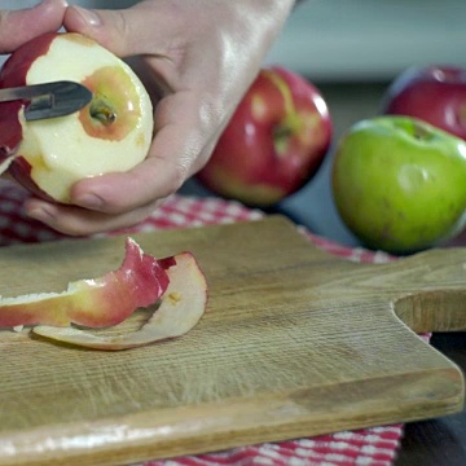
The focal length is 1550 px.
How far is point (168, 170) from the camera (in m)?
0.633
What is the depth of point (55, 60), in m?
0.610
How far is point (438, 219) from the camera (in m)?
0.735
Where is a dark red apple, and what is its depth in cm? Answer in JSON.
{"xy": [271, 140], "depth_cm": 81.1}
